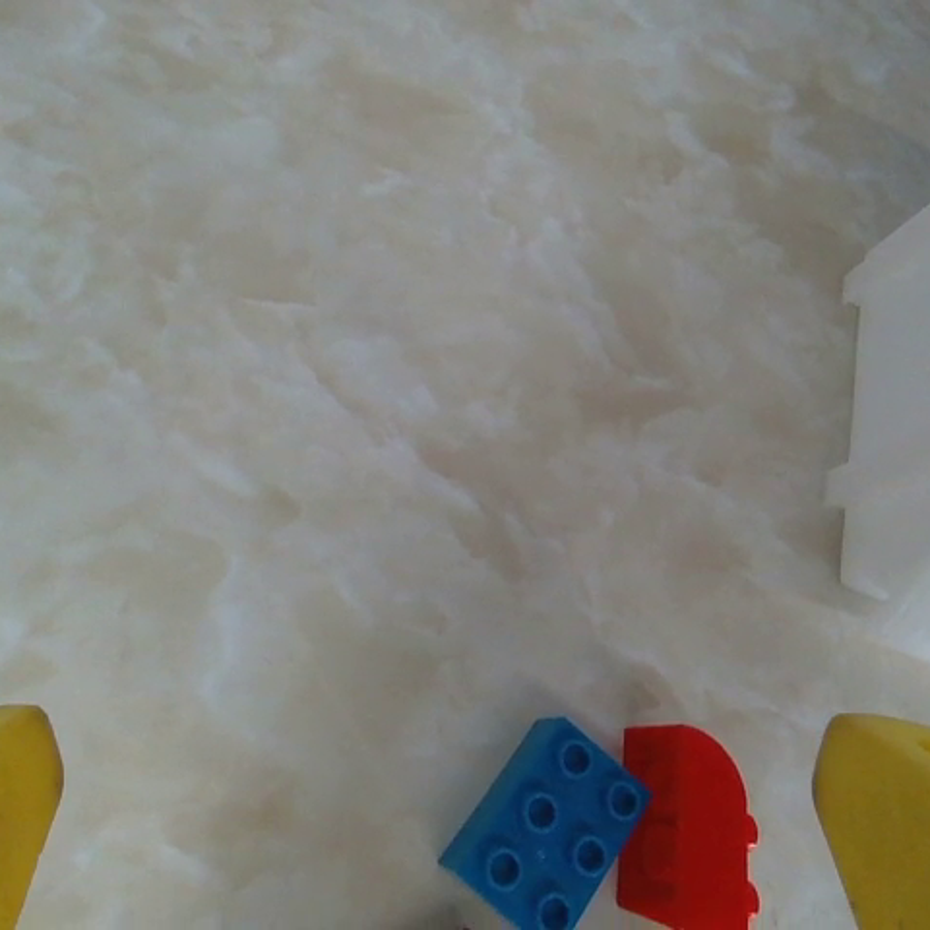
Q1. Which direction, right or left, gets the blue lego at [545, 830] over to the red lego at [690, 849]?
a: right
b: left
A1. a

Q2. In the direction the gripper is pointing, would moving 40 mm take the fingertips beyond the blue lego at [545, 830]?
a: Yes
b: No
A2. b

Q3. up or down in the image to move the gripper toward the blue lego at [545, 830]?
a: down
b: up
A3. a

Q4. Would 100 mm of travel straight ahead put the fingertips short of the red lego at [690, 849]?
a: Yes
b: No
A4. b

